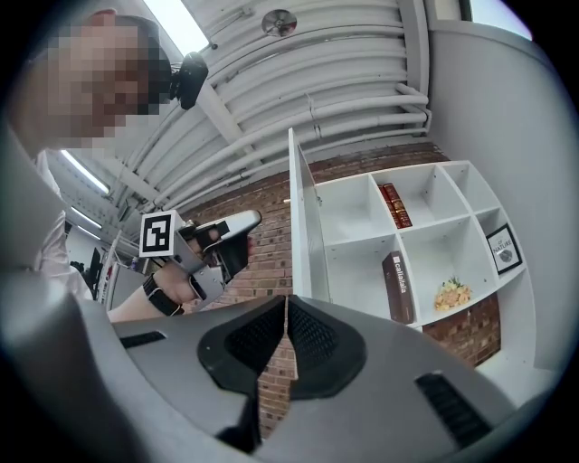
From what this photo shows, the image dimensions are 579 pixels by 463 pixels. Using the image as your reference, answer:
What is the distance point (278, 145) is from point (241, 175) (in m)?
0.494

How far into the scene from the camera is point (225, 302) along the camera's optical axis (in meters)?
0.872

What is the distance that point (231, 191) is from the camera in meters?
1.521

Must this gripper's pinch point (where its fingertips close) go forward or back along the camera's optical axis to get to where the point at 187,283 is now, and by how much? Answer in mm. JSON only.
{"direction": "forward", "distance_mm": 71}

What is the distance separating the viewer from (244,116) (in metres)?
1.093

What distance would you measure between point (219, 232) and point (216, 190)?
1.650 m

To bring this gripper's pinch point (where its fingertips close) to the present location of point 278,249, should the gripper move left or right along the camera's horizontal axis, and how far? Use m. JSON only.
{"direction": "left", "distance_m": 0.070}

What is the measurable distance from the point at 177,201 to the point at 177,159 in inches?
22.59

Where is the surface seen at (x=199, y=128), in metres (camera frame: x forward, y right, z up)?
(1.142, -0.995, 1.121)

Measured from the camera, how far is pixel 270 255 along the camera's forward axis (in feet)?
3.023

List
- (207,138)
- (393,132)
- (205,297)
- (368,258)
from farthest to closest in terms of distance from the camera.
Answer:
(207,138)
(393,132)
(368,258)
(205,297)

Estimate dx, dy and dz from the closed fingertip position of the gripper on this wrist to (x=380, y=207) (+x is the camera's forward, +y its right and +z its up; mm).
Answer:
(413, 397, 150)

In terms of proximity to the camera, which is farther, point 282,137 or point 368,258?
point 282,137

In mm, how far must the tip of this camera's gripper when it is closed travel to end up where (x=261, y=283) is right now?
821

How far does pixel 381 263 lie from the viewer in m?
0.565

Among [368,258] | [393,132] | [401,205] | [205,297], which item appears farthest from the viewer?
[393,132]

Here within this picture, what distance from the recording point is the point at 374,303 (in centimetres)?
50.2

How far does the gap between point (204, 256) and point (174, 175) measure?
2.355 metres

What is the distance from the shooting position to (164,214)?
0.158 m

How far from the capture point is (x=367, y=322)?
0.062 metres

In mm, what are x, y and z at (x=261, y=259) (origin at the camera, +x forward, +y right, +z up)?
(931, -193, -210)

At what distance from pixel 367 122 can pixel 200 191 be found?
1827 mm

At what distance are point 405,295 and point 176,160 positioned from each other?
2481mm

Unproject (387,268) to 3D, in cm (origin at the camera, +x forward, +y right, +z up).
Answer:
(44.4, 37.3, -14.5)

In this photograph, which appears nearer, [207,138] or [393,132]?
[393,132]

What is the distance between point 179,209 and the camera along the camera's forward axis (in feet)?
5.962

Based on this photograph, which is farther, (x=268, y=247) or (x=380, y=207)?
(x=268, y=247)
